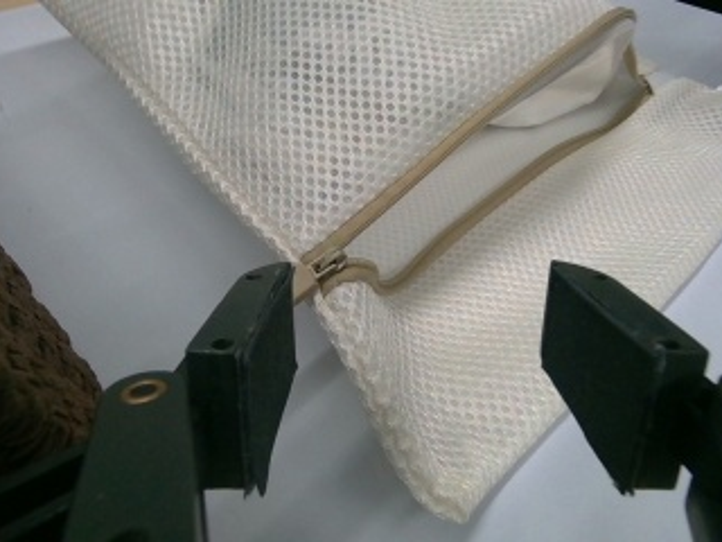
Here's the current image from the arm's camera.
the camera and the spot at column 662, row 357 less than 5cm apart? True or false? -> False.
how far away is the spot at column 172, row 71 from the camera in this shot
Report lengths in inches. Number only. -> 7.2
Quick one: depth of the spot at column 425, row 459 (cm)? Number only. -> 14.1
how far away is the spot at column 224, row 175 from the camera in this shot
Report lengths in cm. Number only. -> 16.3
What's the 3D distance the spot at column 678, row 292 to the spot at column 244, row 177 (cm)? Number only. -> 17.3
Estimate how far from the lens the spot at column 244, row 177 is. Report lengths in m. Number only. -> 0.159
